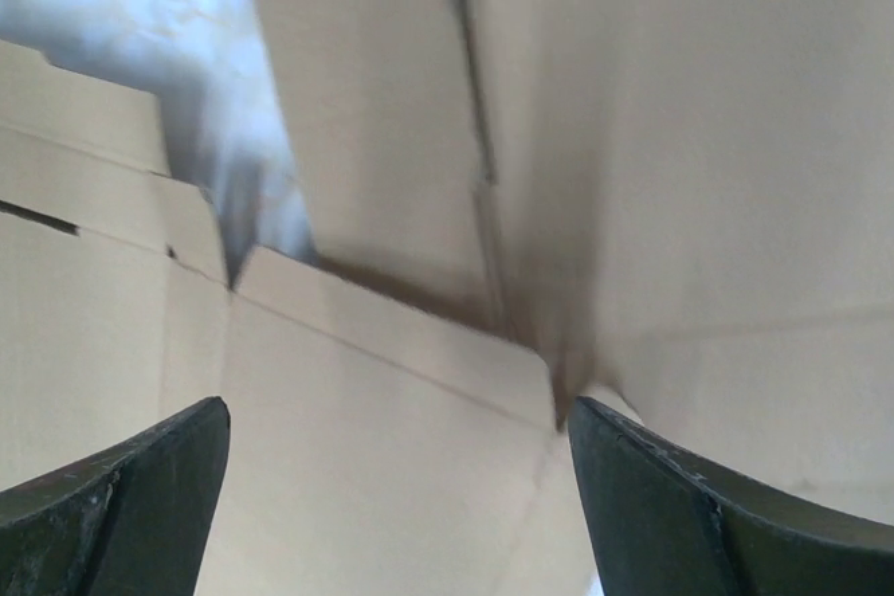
> Suppose a camera move to centre the plain brown corrugated paper box near (63, 269) is too large. Which side of centre will the plain brown corrugated paper box near (63, 269) end up on, left or right?
right
> With sorted(objs, key=lambda o: -o.x), would the plain brown corrugated paper box near (63, 269) appear after or before a detection at the image's centre column?
after
